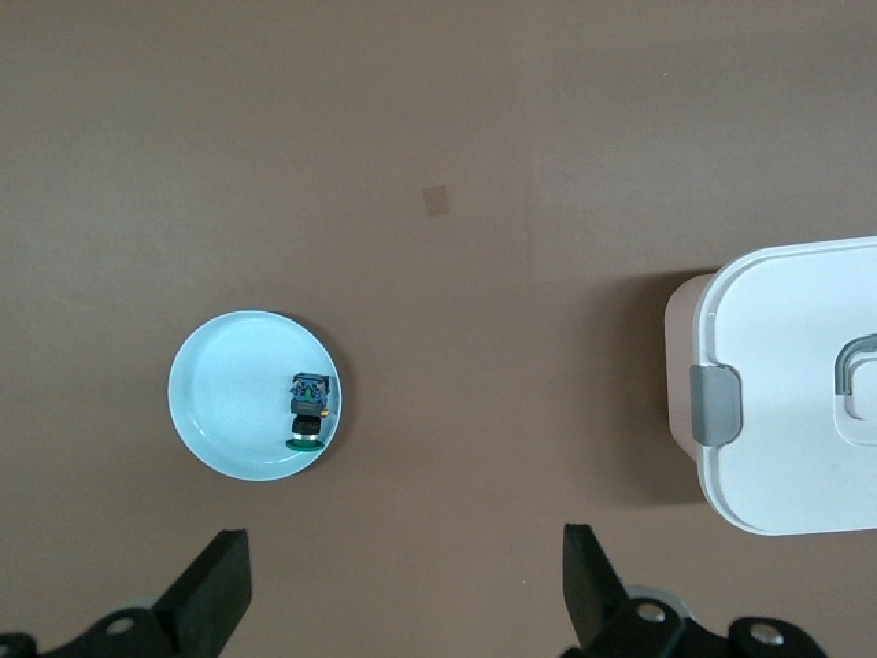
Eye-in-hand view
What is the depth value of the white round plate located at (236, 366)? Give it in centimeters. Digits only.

57.4

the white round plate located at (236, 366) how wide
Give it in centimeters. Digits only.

18.5

